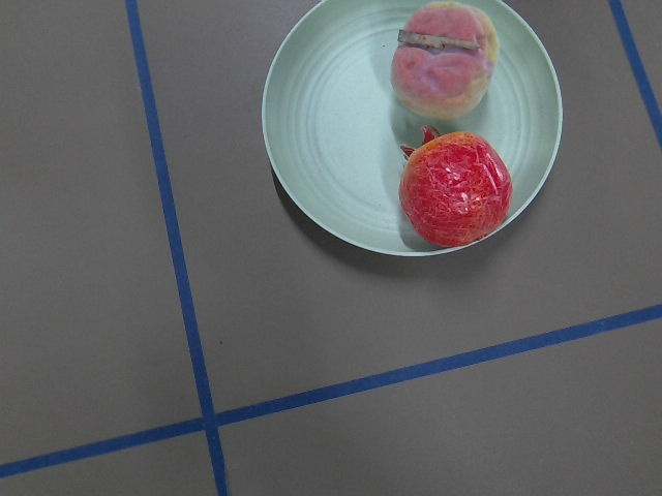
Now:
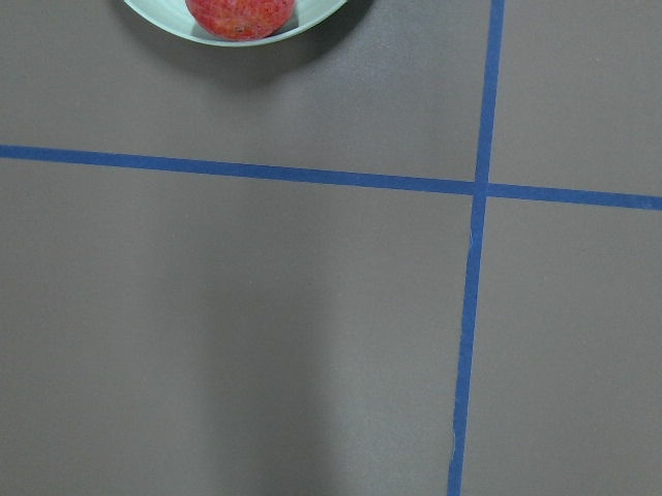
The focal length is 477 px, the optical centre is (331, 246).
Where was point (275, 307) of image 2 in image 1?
[572, 478]
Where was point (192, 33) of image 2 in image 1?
[409, 247]
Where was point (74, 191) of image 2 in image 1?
[334, 429]
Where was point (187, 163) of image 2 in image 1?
[434, 365]
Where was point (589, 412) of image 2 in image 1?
out of view
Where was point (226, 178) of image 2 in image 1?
[476, 366]
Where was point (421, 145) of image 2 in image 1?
[645, 274]
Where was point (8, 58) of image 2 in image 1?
[227, 320]
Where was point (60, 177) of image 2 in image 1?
[315, 419]
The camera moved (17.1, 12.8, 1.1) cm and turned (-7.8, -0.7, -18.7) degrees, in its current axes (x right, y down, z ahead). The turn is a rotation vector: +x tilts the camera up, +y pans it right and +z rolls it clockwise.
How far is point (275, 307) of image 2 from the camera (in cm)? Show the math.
In image 1: (572, 478)
Lens distortion: small
With the camera's turn undone = (572, 478) rotated by (7.8, 0.7, 18.7) degrees = (492, 465)
Disparity in x = 492 − 275 = 217 px
Pixels from centre = 492 − 331 = 161 px
Depth = (focal length × move right − pixels from centre × move ahead) / disparity = (477 × 17.1 − 161 × 1.1) / 217 = (8156.7 − 177.1) / 217 = 7979.6 / 217 = 36.8 cm
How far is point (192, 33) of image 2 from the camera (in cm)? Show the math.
In image 1: (409, 247)
Lens distortion: small
With the camera's turn undone = (409, 247) rotated by (7.8, 0.7, 18.7) degrees = (421, 209)
Disparity in x = 421 − 192 = 229 px
Pixels from centre = 421 − 331 = 90 px
Depth = (focal length × move right − pixels from centre × move ahead) / disparity = (477 × 17.1 − 90 × 1.1) / 229 = (8156.7 − 99) / 229 = 8057.7 / 229 = 35.2 cm
